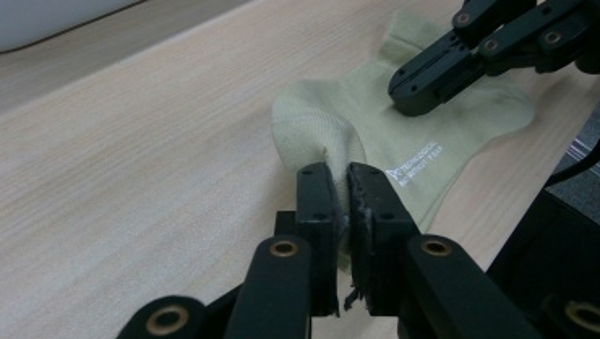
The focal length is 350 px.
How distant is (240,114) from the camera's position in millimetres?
175

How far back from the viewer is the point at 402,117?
0.631ft

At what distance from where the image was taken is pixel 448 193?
173mm

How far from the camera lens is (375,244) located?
0.073m

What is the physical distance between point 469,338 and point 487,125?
0.602 feet

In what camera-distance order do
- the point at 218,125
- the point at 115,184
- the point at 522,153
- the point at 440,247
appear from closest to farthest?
the point at 440,247 → the point at 115,184 → the point at 218,125 → the point at 522,153

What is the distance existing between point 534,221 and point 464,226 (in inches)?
6.46

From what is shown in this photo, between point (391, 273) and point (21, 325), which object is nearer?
point (391, 273)

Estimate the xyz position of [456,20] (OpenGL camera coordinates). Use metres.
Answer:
(0.077, 0.074, -0.170)

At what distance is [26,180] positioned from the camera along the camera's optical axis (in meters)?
0.141

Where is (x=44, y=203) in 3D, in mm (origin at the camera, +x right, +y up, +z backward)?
(-99, -13, -138)

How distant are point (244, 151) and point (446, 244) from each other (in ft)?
0.373

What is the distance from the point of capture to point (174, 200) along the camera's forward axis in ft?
0.484

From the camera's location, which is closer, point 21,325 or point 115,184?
point 21,325

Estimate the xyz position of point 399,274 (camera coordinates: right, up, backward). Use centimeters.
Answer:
(2.1, -2.2, -7.4)

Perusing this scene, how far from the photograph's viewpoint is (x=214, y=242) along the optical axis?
142 millimetres

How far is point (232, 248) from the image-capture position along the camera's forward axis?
0.464 feet

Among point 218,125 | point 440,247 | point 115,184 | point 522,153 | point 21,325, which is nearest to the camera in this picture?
point 440,247

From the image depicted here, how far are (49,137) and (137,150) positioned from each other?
0.036 metres

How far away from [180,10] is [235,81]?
0.061m

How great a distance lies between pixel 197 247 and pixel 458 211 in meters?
0.121

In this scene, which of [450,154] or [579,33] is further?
[450,154]

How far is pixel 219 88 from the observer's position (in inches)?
7.12
